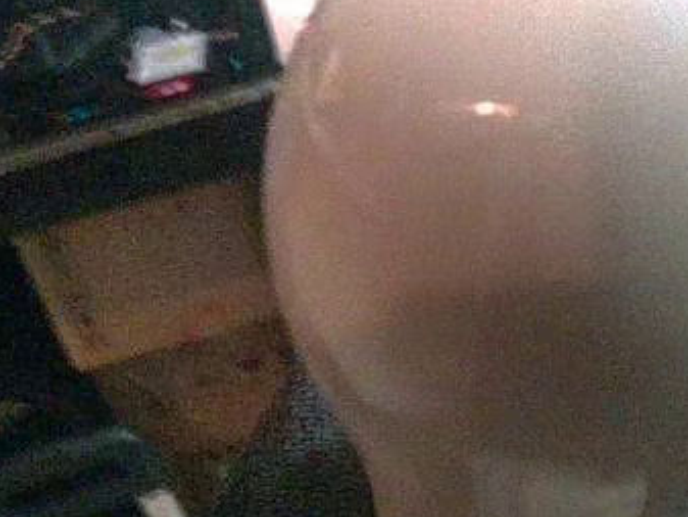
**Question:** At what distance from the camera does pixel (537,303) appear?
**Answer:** 6.0 cm.

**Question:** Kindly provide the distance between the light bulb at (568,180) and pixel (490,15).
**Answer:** 1.3 cm.

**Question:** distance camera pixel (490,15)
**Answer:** 5.8 cm.

